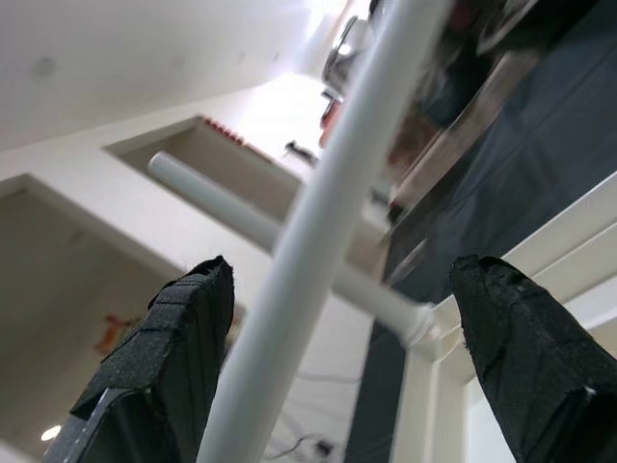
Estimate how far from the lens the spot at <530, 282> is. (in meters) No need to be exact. Approx. 0.08 m
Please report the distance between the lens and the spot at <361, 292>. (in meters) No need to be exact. Approx. 0.46 m
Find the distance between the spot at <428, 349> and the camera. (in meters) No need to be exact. Approx. 0.42 m
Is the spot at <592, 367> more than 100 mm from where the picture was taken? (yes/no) No
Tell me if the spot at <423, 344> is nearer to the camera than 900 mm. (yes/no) Yes
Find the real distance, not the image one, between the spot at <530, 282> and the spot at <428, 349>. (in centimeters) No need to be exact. Approx. 37 cm
